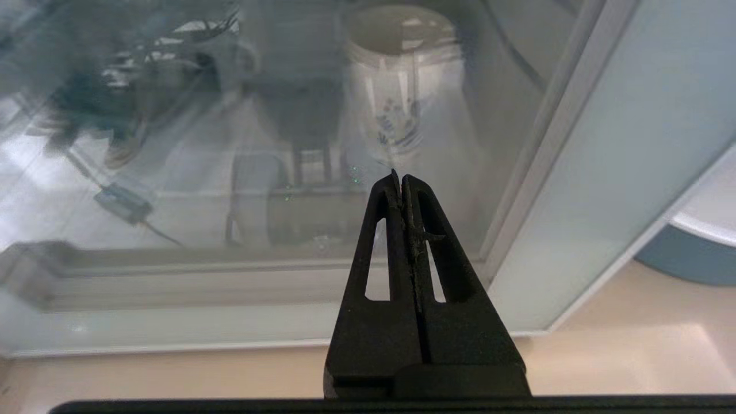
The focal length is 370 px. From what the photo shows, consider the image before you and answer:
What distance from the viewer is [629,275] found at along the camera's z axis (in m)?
0.327

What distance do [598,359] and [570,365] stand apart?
24 mm

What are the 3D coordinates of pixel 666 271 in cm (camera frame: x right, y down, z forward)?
(25.2, 5.6, 31.7)

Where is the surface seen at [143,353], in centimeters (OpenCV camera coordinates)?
(-17.0, 11.1, 27.9)

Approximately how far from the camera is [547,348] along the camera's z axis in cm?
28.7

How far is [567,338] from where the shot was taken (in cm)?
29.2

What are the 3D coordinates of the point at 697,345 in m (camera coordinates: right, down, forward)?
(0.255, 0.109, 0.290)

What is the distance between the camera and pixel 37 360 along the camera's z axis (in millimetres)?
274

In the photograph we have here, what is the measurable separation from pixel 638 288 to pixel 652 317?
0.97 inches

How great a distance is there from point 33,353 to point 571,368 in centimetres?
39.6

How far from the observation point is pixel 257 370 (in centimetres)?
27.2

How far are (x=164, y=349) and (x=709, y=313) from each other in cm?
43.3

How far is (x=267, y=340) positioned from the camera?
0.275m

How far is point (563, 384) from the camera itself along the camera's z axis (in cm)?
27.1

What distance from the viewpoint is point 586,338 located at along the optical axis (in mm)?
292

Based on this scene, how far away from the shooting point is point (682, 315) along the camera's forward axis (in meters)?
0.304
